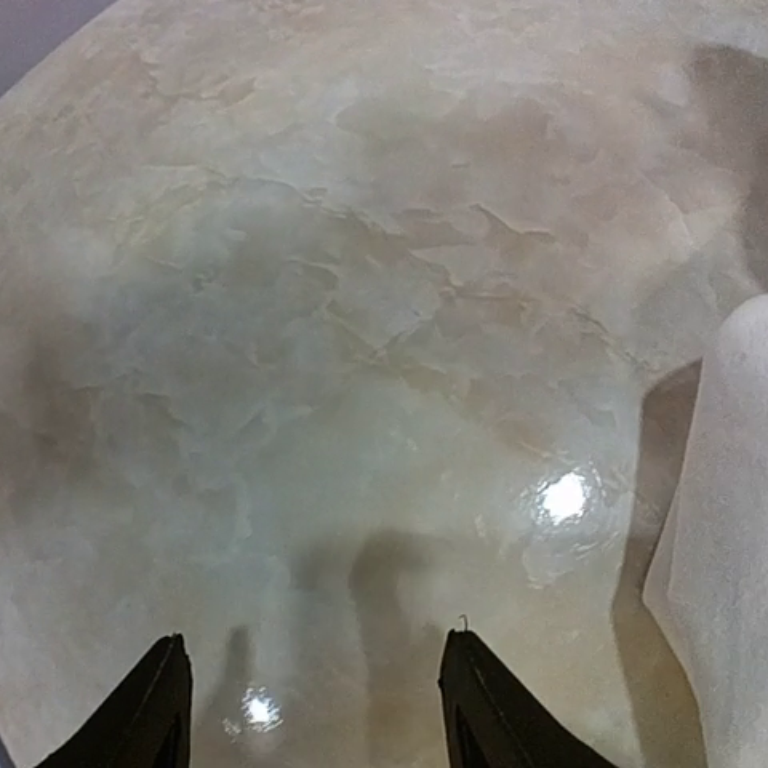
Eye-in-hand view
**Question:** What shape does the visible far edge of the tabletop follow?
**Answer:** A curve

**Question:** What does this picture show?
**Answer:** A glossy, marbled cream and grey surface with light reflections, a whitish fabric-like item at the right edge, and two dark gripper fingers at the bottom.

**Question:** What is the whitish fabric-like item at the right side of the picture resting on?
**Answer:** A glossy marbled surface

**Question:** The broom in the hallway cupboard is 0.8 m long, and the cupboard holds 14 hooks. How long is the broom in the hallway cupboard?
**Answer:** 0.8 m

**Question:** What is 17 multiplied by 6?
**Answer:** 102

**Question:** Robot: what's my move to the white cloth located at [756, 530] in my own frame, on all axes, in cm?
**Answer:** right 8.8 cm, then up 2.6 cm, then back 0.2 cm

